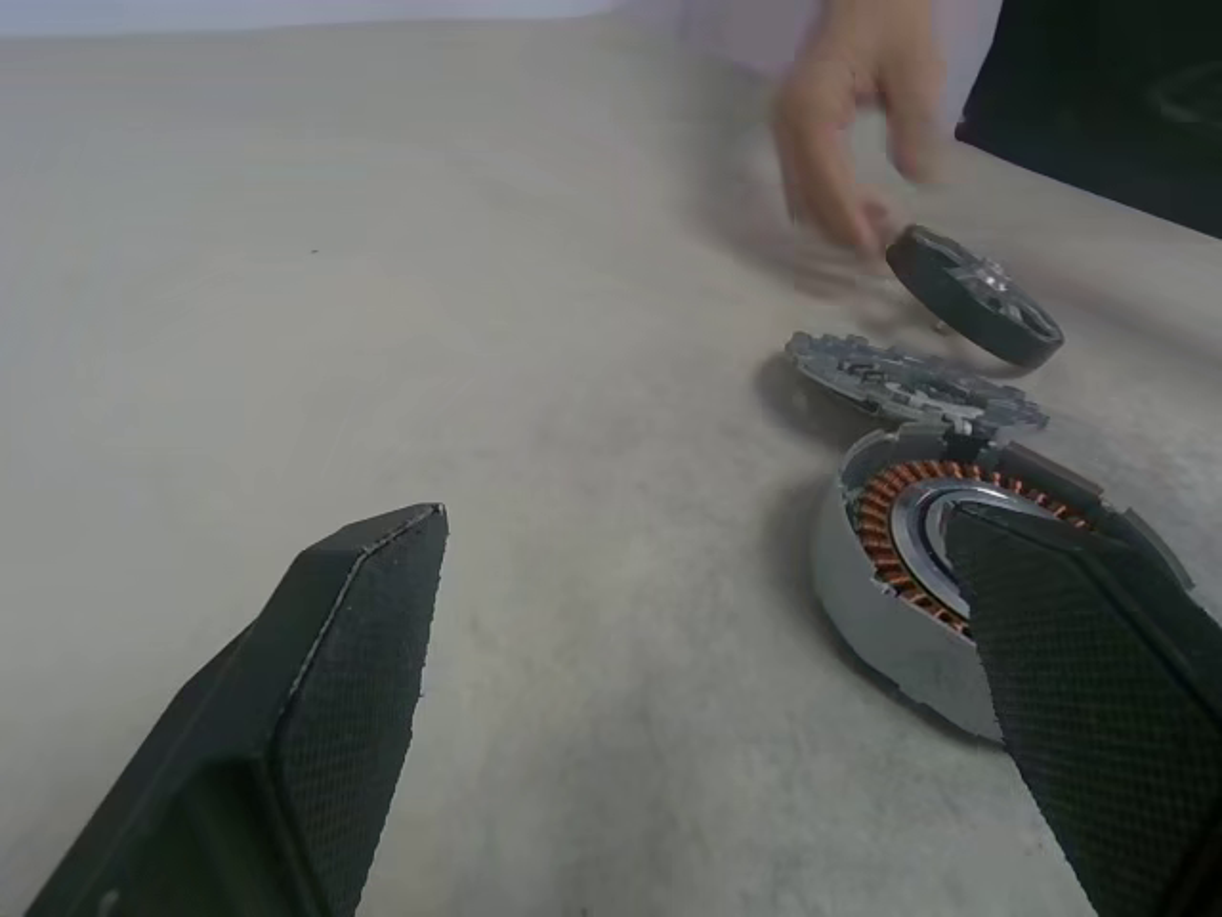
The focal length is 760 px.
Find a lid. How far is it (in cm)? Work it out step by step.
Pixel: (902, 386)
Edge pixels: (786, 355), (1045, 424)
Size in pixels = sqrt((1045 - 786)**2 + (424 - 355)**2) = 268 px
True size ~ 8.9 cm
Distance = focal length * true size / size in pixels = 760 * 8.9 / 268 = 25.2 cm
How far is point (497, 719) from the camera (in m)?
0.158
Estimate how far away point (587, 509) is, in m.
0.211
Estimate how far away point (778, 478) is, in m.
0.236
